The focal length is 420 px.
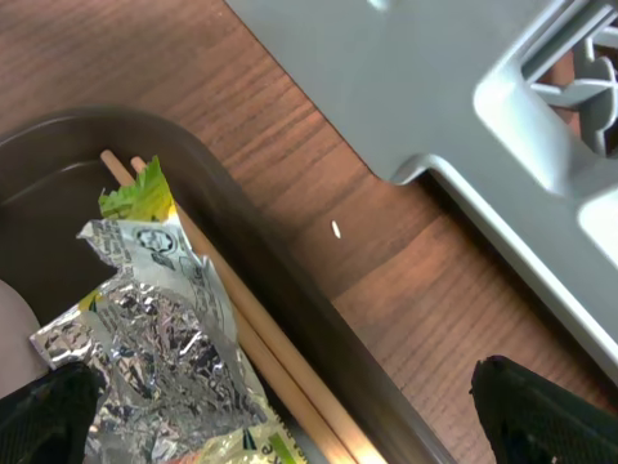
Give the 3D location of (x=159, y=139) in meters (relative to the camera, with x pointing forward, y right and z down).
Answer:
(0.150, -0.055, -0.034)

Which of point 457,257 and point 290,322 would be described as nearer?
point 290,322

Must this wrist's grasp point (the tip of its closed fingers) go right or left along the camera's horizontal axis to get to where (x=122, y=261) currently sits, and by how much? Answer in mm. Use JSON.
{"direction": "left", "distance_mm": 35}

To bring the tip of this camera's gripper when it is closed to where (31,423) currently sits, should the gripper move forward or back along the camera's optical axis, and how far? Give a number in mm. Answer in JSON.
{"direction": "back", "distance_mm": 26}

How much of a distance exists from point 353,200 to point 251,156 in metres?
0.043

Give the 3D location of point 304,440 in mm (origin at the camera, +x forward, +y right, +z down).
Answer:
(133, -2, 66)

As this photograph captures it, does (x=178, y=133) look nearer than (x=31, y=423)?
No

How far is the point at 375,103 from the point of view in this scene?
0.144 m

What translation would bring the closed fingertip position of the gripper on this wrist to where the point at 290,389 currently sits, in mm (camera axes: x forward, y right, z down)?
(37, 0, 16)

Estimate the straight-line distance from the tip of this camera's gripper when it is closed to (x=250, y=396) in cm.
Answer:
3.6

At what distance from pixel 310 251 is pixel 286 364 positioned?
42mm

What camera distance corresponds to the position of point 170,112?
6.43 inches

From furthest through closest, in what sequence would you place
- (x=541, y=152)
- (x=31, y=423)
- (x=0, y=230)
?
(x=0, y=230) → (x=541, y=152) → (x=31, y=423)

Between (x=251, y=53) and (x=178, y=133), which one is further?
(x=251, y=53)

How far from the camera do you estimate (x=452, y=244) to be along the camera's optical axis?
6.58 inches

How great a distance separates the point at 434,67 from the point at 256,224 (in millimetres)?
72

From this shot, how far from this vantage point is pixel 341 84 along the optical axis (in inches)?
5.95

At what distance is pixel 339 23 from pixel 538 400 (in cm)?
11.7

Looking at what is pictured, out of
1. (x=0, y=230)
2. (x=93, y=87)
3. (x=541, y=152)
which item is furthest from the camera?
(x=93, y=87)

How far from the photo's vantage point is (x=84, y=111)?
0.144 metres

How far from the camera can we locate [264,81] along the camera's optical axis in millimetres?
174

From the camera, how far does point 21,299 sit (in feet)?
0.426

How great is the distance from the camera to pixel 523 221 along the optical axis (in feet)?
0.407

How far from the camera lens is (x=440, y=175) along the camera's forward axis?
144 mm

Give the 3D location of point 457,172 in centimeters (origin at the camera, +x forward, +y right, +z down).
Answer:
(13.3, 4.6, -1.9)

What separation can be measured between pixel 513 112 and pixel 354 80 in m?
0.054

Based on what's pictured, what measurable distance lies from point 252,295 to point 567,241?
0.094 metres
